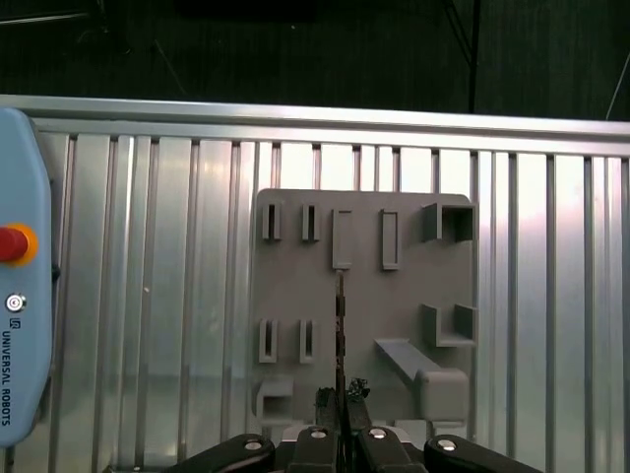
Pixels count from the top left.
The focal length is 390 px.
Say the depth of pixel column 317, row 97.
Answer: 117 cm
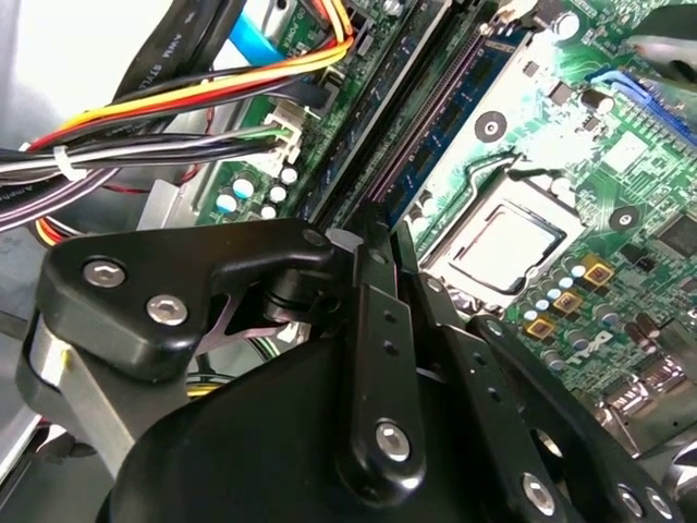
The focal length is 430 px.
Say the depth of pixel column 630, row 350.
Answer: 22 cm
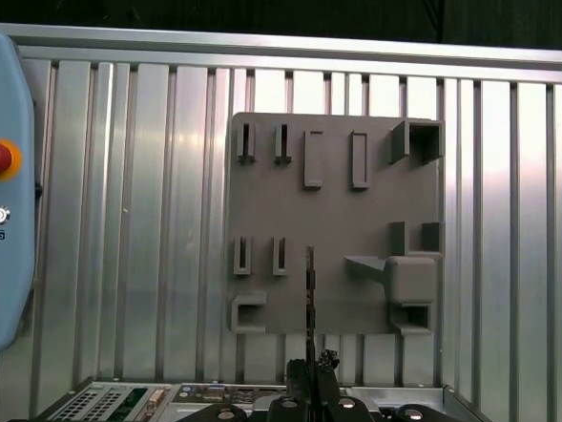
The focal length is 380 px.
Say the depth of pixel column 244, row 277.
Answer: 37 cm
